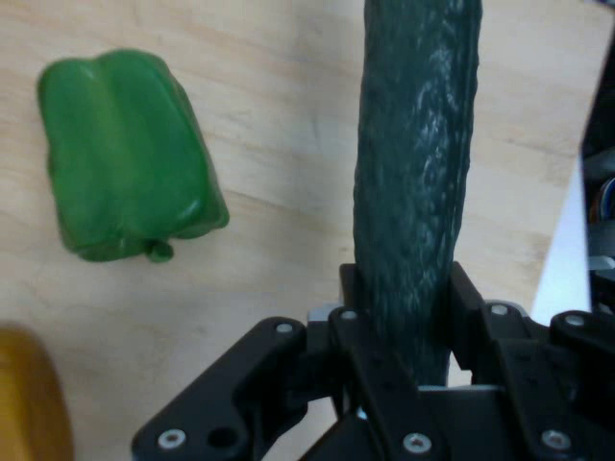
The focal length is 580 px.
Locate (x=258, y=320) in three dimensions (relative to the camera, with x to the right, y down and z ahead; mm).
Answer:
(-23, 43, 276)

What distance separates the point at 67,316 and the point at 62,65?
117 mm

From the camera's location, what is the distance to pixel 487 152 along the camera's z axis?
286 millimetres

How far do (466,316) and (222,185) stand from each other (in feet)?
0.509

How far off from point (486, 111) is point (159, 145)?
0.161 metres

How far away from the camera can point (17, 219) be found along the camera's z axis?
0.909 ft

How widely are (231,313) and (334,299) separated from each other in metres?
0.050

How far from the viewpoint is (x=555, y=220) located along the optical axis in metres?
0.285

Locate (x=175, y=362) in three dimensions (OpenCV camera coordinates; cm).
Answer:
(-6.2, 6.3, 27.4)

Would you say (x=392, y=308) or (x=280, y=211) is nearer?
(x=392, y=308)

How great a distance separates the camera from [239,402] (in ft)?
0.385

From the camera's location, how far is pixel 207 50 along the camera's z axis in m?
0.286

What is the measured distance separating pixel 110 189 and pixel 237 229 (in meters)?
0.076

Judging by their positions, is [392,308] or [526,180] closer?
[392,308]

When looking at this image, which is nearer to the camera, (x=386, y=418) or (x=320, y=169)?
(x=386, y=418)

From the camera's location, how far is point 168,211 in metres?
0.219

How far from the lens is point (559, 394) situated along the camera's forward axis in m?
0.105

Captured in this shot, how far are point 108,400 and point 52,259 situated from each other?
0.232ft

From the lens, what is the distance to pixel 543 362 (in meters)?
0.116

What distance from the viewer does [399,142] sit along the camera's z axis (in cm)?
16.7

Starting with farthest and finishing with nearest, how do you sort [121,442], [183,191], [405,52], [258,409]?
[121,442], [183,191], [405,52], [258,409]

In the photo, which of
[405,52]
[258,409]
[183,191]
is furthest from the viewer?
[183,191]

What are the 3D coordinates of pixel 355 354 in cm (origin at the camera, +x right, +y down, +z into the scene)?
(1.0, 2.7, 12.3)
